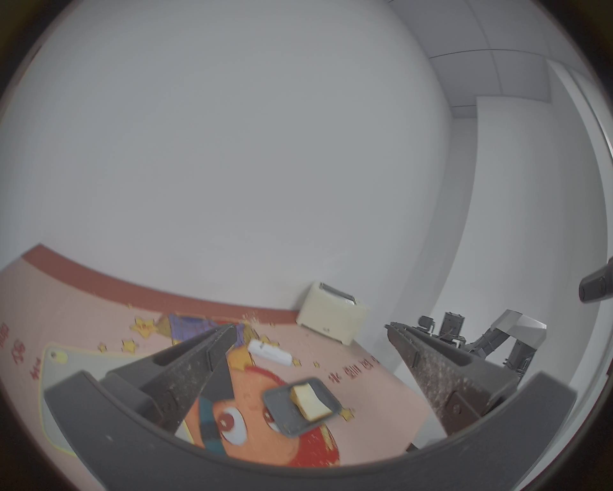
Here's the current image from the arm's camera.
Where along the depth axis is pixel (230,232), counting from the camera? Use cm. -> Looks like 47.9 cm.
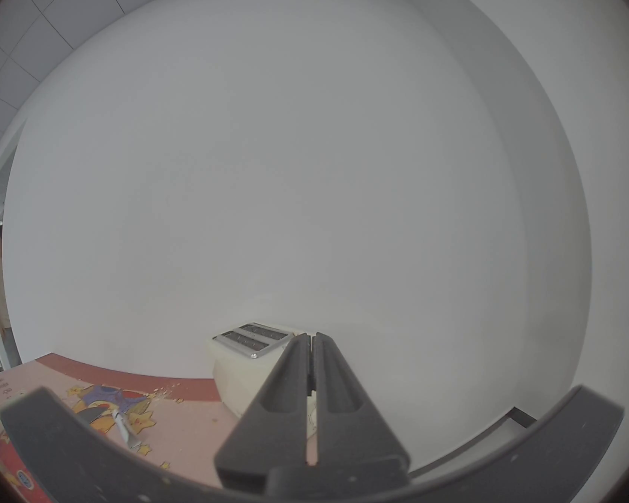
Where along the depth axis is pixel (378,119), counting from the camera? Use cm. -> Looks like 42.1 cm.
